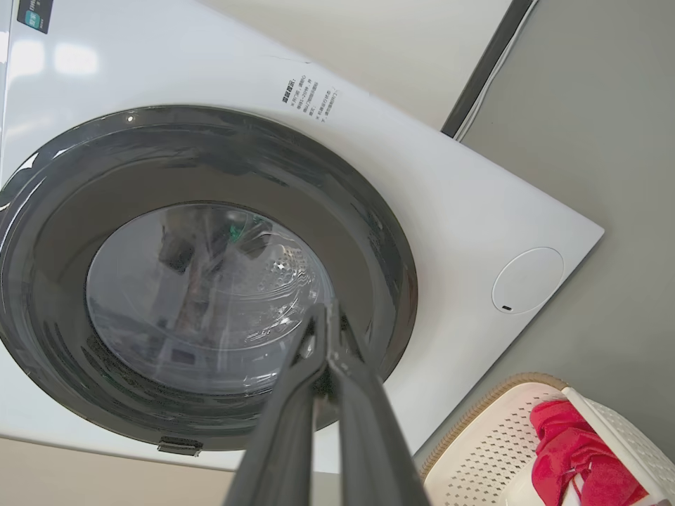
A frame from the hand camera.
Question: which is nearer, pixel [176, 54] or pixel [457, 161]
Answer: Closer: pixel [176, 54]

